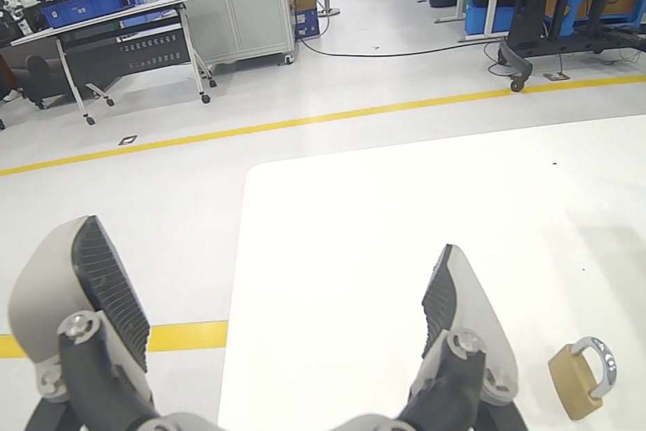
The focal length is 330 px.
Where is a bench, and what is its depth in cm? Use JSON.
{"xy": [404, 210], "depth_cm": 40.1}
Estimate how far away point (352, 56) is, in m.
2.842
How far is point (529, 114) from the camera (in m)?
1.742
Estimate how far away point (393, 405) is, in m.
0.257
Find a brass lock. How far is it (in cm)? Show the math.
Location: (576, 385)
Edges: (569, 344), (600, 406)
Size in the image = sqrt((600 - 569)^2 + (406 - 344)^2) = 69 px
True size ≈ 4.4 cm
Distance = focal length * true size / size in the image = 330 * 4.4 / 69 = 21.0 cm
